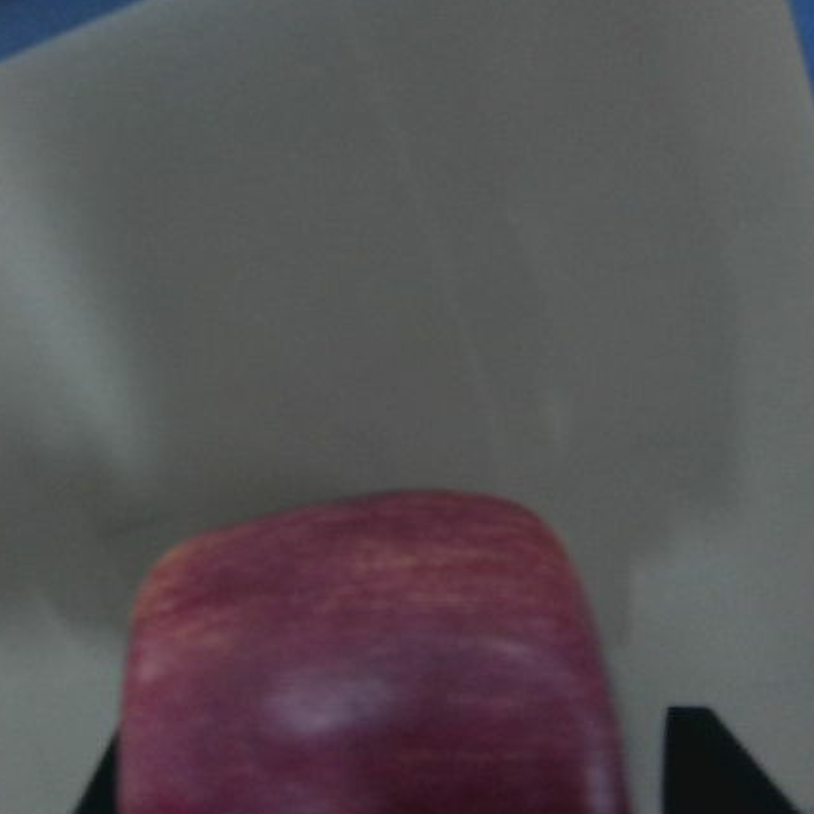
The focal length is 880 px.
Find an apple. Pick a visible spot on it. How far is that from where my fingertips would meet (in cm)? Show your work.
Where the fingertips would meet: at (414, 736), depth ≈ 16.0 cm
Apple: at (368, 683), depth ≈ 11.9 cm
Ahead = object depth − fingertip depth = 11.9 − 16.0 = -4.1 cm
Right of the fingertips ≈ -0.9 cm
Down from the fingertips ≈ -2.2 cm
Total distance = √(ahead² + right² + down²) = √((-4.1)² + (-0.9)² + (-2.2)²) = 4.7 cm
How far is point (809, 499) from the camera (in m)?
0.171
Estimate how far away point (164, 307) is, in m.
0.153
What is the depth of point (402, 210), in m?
0.152
